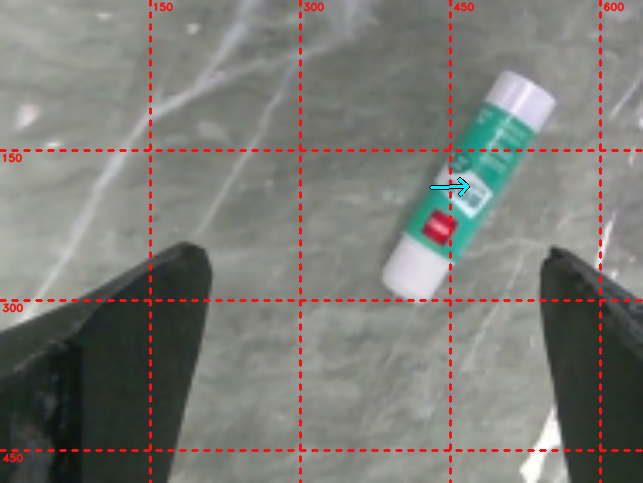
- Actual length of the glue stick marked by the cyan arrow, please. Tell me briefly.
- Maybe 7.6 cm.
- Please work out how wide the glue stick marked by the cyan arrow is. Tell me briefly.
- 1.9 cm, roughly.
